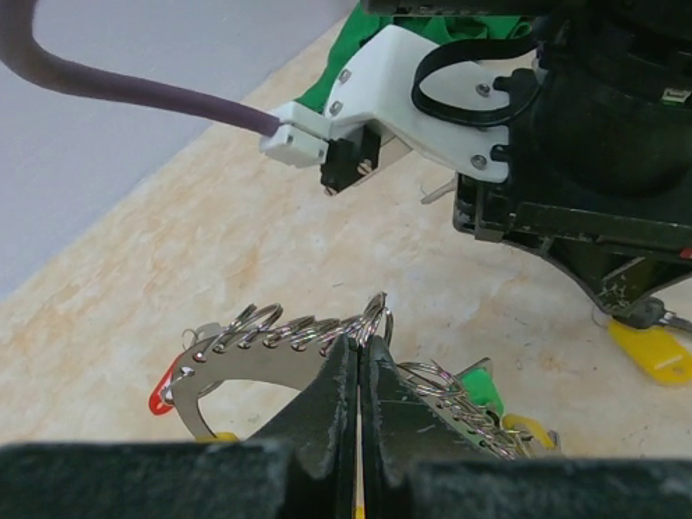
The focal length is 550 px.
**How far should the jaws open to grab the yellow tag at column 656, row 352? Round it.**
2 cm

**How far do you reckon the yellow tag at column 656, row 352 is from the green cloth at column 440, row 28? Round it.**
32 cm

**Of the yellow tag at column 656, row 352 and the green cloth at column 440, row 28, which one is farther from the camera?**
the green cloth

